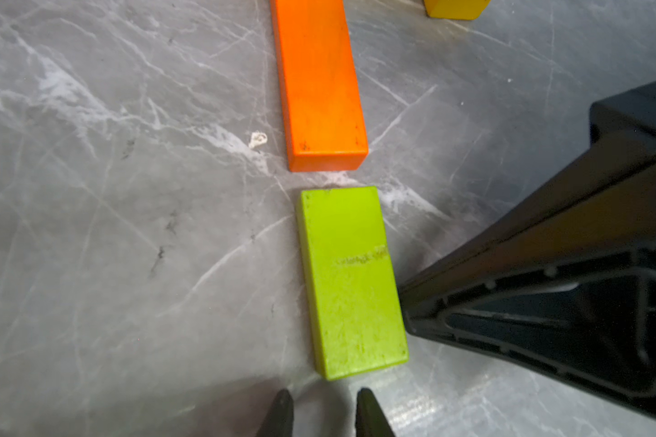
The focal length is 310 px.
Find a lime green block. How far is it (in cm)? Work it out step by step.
Location: (358, 333)
Endpoints: (306, 287), (392, 272)
Size in pixels = sqrt((392 - 306)**2 + (287 - 272)**2) = 87 px
Physical size ~ 3.0 cm
Distance = focal length * physical size / size in pixels = 310 * 3.0 / 87 = 10.7 cm
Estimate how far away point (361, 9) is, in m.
0.148
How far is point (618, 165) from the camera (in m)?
0.077
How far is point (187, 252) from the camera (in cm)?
10.3
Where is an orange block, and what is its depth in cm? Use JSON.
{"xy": [325, 131], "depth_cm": 11.1}
